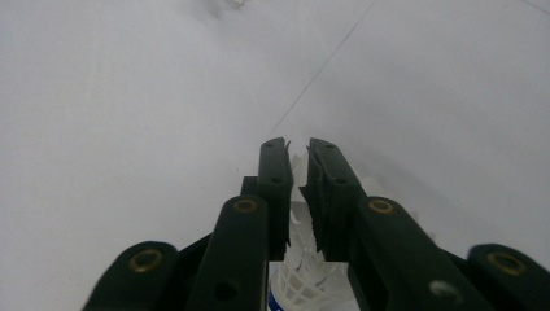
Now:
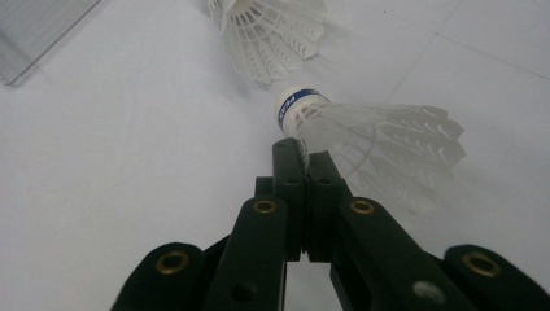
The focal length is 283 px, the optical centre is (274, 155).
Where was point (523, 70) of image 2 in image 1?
out of view
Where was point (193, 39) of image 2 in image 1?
out of view
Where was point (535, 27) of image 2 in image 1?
out of view
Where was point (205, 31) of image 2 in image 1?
out of view
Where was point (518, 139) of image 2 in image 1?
[479, 59]
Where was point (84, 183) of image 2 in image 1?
[61, 109]
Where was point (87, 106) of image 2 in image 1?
[52, 29]
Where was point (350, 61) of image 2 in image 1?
out of view
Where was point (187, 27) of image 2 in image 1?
out of view
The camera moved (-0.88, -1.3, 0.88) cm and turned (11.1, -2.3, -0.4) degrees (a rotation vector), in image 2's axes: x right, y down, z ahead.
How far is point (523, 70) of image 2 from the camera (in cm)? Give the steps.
Match in image 1: out of view, so can't triangulate
Estimated depth ~ 15.3 cm
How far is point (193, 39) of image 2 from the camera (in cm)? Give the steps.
Match in image 1: out of view, so can't triangulate
Estimated depth ~ 20.4 cm
